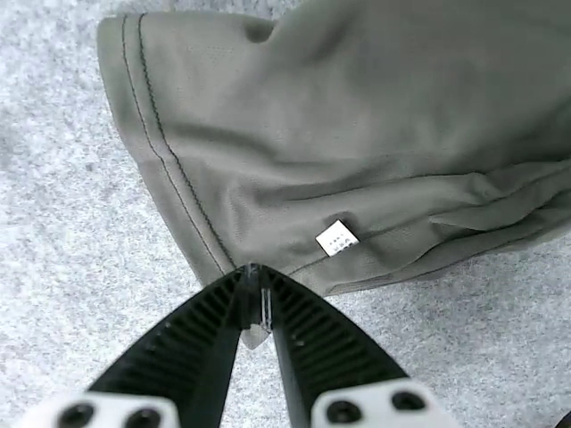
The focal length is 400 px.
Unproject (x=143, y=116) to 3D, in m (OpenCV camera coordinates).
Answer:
(-0.058, -0.041, 0.181)

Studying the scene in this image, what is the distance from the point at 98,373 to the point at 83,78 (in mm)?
182

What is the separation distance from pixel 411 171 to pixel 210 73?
0.339ft

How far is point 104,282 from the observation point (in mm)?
228

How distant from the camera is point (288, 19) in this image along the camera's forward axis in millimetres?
167

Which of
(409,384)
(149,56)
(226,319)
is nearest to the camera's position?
(409,384)

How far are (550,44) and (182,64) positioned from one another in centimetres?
15.5

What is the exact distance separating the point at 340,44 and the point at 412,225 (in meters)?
0.094

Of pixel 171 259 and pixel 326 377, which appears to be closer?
pixel 326 377

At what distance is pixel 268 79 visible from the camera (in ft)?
0.575

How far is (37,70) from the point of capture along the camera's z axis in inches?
7.06

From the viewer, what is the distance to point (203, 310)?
0.344 ft

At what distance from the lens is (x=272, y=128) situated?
186mm

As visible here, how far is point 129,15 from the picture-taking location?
6.65 inches

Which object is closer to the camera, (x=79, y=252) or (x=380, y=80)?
(x=380, y=80)

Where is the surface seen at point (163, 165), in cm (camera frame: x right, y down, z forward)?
(-5.2, -2.1, 19.2)

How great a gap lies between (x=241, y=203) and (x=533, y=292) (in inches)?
6.58

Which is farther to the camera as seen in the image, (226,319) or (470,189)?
(470,189)

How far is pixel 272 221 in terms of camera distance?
7.94 inches

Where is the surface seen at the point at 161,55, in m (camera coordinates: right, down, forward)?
(-0.048, -0.065, 0.172)

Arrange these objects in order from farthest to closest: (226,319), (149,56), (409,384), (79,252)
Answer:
(79,252) > (149,56) > (226,319) > (409,384)

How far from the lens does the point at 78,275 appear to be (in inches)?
8.88

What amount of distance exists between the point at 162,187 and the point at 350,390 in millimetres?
145
